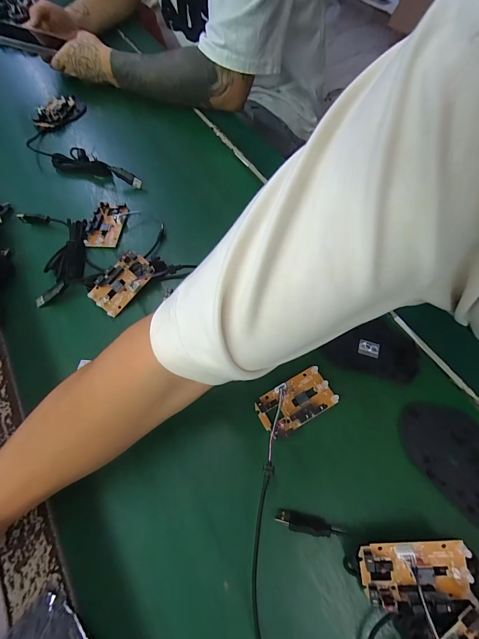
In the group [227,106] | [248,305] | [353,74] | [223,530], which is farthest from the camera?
[353,74]

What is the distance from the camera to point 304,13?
0.596 metres

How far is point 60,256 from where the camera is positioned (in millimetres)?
392

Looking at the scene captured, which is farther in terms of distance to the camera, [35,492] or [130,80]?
[130,80]

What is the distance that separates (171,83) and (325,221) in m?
0.573

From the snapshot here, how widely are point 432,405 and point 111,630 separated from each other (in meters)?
0.346

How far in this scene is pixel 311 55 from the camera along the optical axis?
0.634 m

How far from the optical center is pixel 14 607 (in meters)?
0.247

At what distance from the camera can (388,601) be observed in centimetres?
22.1

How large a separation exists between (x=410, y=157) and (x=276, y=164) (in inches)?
16.18

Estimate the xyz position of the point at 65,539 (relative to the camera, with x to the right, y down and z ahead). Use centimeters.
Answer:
(-15.5, 19.7, 26.5)

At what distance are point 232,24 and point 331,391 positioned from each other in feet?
1.788

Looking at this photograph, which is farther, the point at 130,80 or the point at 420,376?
the point at 130,80

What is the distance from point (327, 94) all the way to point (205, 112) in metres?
1.815

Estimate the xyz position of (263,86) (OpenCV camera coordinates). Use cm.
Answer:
(5.6, -54.4, 69.4)

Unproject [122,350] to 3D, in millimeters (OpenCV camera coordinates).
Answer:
(-83, 22, 210)

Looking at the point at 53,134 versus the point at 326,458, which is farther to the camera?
the point at 53,134

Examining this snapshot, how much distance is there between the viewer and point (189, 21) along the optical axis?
0.634 m

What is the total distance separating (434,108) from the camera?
0.317ft

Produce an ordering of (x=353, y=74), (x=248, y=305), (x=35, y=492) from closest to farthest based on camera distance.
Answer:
1. (x=248, y=305)
2. (x=35, y=492)
3. (x=353, y=74)

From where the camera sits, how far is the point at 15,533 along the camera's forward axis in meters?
0.272

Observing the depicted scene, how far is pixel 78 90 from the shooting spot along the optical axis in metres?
0.608
